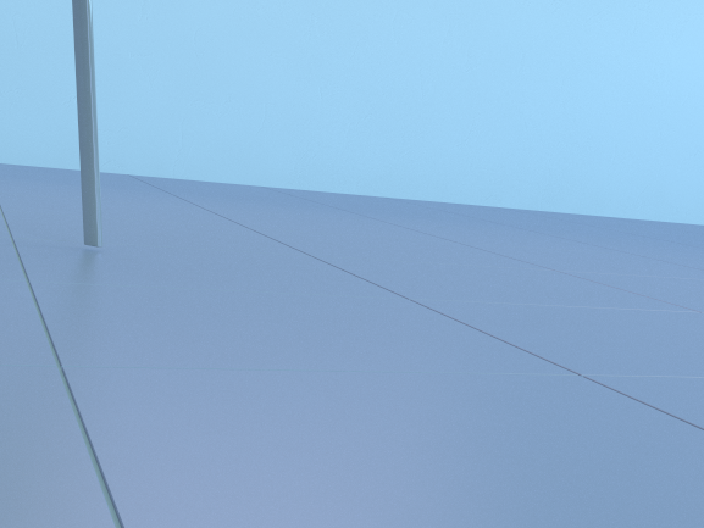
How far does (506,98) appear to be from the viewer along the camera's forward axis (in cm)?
346

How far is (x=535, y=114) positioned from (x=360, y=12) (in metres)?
0.67

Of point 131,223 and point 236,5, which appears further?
point 236,5

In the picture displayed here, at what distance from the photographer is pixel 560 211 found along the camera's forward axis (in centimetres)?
357

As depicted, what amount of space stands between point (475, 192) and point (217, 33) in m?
0.95

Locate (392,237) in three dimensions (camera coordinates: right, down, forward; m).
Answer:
(0.07, -0.05, 1.93)

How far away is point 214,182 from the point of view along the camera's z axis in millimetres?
3229

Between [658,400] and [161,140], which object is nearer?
[658,400]

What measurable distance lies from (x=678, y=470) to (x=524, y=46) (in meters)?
2.99

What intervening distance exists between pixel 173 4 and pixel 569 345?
2.42 meters

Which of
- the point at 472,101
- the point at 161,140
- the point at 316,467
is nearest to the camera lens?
the point at 316,467

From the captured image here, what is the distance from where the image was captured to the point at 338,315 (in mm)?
1013

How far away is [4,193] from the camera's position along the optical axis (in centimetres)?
204

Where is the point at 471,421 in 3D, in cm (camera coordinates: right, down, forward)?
(7, 10, 66)

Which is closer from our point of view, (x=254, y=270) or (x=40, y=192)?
(x=254, y=270)

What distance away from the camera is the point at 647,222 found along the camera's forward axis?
3501 mm

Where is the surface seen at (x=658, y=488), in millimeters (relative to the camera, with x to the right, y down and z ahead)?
(159, 116, 557)

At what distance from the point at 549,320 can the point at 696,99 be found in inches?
110

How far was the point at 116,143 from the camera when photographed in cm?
314

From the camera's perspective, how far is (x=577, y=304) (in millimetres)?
1261

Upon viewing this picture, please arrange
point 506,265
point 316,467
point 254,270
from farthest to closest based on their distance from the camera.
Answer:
point 506,265 > point 254,270 > point 316,467

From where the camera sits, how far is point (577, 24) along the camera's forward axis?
3495 millimetres

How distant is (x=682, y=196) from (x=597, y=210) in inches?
13.2
